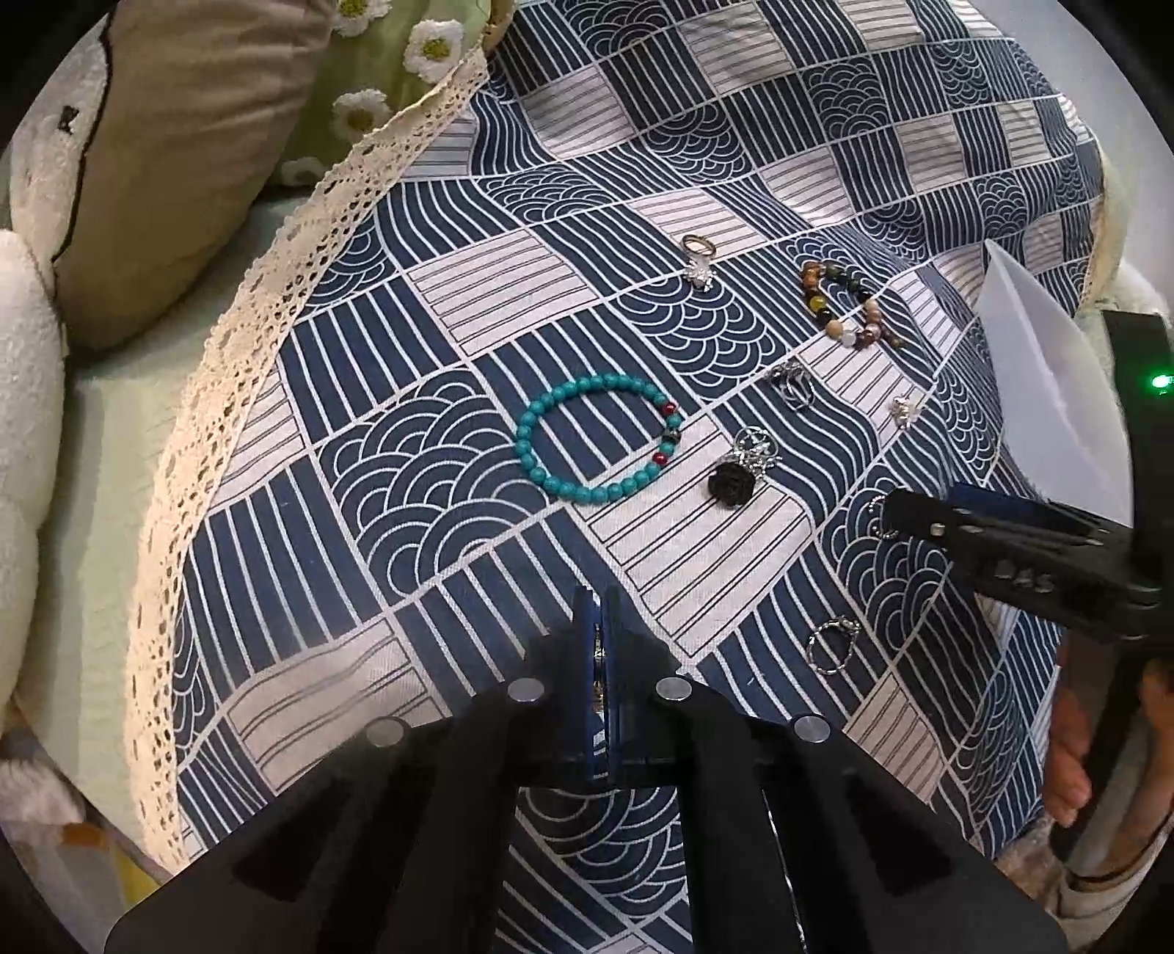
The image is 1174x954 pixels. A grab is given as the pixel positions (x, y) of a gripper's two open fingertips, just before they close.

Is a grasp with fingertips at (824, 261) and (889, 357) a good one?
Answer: Yes

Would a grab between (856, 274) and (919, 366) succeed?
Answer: No

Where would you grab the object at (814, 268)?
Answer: [[825, 263], [883, 358]]

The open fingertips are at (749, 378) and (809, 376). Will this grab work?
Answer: No

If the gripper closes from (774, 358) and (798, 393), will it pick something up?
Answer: Yes

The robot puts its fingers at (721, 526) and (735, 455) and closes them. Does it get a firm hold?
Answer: Yes

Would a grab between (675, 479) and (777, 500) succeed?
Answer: Yes

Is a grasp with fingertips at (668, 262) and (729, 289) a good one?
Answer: Yes

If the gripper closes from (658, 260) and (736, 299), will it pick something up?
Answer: Yes

